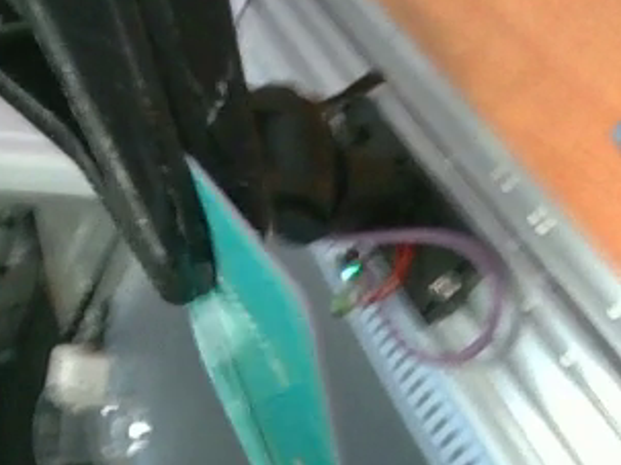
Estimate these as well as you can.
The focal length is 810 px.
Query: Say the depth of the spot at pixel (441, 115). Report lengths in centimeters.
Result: 56.1 cm
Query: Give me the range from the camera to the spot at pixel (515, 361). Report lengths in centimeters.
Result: 48.0 cm
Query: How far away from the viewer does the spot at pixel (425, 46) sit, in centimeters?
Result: 58.2 cm
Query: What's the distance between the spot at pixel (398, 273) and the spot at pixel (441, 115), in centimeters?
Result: 11.2 cm
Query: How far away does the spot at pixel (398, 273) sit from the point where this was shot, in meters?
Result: 0.551 m
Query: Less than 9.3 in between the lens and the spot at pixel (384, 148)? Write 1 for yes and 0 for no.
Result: 0
